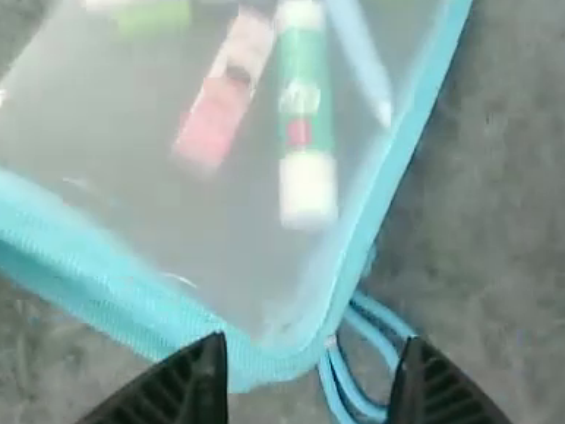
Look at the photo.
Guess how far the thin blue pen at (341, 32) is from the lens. It's 27.9 cm away.
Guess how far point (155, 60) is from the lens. It's 25.7 cm away.
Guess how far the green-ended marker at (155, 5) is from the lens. It's 26.6 cm away.
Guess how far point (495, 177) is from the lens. It's 29.3 cm away.
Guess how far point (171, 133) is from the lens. It's 24.8 cm away.
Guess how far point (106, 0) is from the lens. It's 26.1 cm away.
